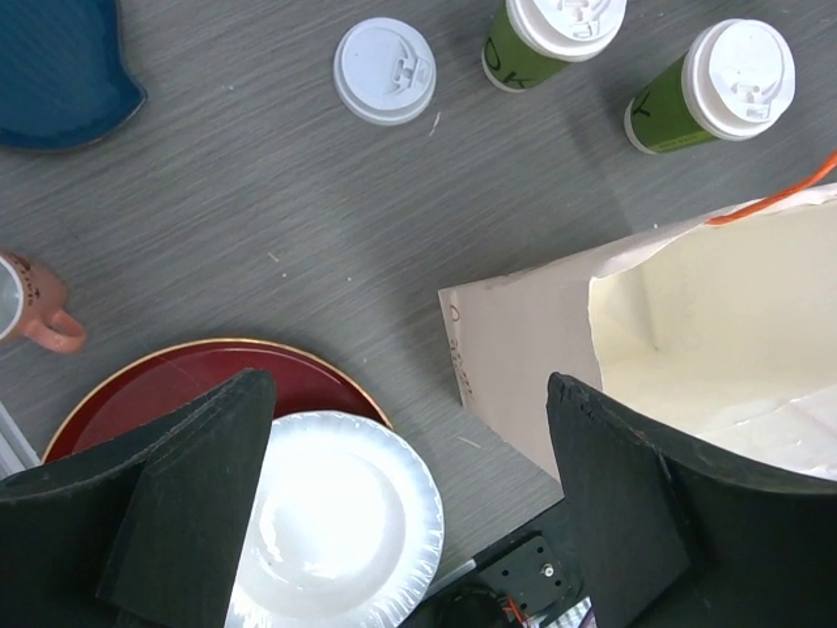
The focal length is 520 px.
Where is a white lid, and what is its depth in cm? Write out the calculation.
Pixel: (385, 64)
Endpoints: (334, 71), (434, 71)
Size in pixels = 434 - 334 = 100 px
True size ≈ 8.6 cm
Depth = focal length · true size / size in pixels = 520 · 8.6 / 100 = 44.7 cm
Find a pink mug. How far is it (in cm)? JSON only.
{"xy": [33, 295], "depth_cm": 33.9}
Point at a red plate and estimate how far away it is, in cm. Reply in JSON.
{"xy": [164, 380], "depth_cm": 42.0}
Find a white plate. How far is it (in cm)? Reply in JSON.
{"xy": [341, 552], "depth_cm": 44.3}
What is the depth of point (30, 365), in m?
0.407
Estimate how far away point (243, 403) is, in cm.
12.2
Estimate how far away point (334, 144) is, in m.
0.444
